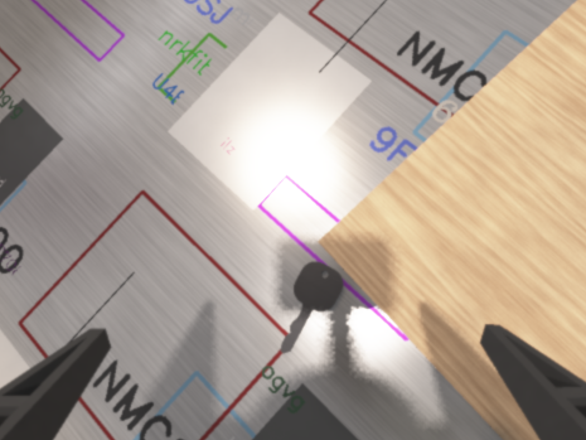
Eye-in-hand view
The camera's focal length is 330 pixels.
my fingertips and the key: how far apart in centimeters? No need to be exact. Just the number.
Answer: 9
In the wrist cam view, is the surface at (68,422) up or down from where the gripper points, and by how much in centimeters? No need to be exact. Just the number. Positive means down.
Answer: 12
Left or right: which way must the jaws travel to line up with the surface at (170,235)?
Answer: left
Estimate the gripper-frame move that brings the fingertips to the surface at (415,414). (in centimeters) No need to be exact. Just the number. Use signs: + is right and down and forward.
Answer: 6, 9, 4
